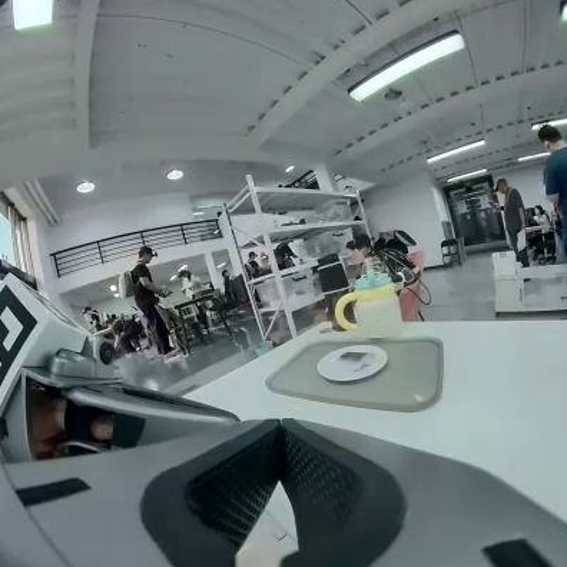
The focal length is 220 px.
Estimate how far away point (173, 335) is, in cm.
316.1
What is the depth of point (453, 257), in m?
4.28
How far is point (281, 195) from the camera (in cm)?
216.5
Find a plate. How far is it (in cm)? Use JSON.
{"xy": [351, 365], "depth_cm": 43.1}
